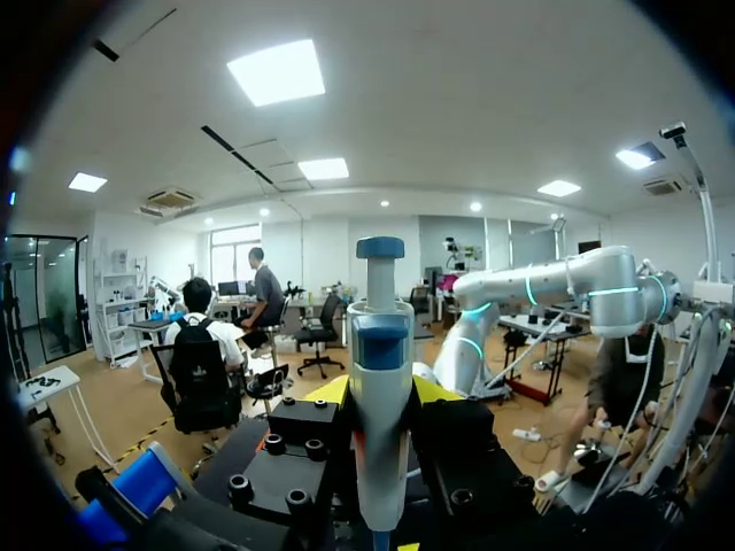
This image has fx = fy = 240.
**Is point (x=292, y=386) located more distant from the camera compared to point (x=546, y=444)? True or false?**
True

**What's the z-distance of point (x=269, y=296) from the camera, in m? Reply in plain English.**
Point (x=269, y=296) sits 2.36 m from the camera.

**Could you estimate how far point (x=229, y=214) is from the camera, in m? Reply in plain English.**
Point (x=229, y=214) has a depth from the camera of 3.95 m.

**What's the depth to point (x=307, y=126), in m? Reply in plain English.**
Looking through the camera, point (x=307, y=126) is about 1.86 m away.

